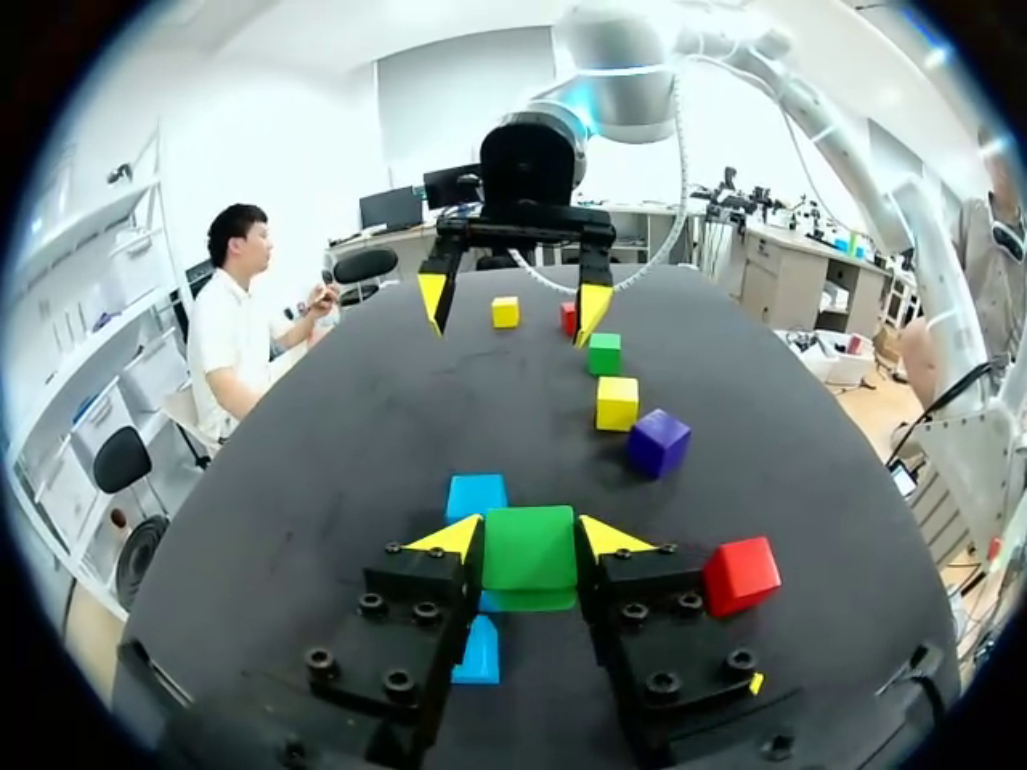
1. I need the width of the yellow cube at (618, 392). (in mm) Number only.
30
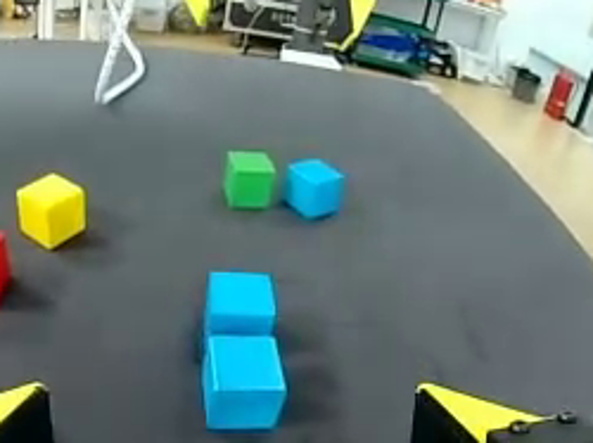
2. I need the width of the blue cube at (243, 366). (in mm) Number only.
33
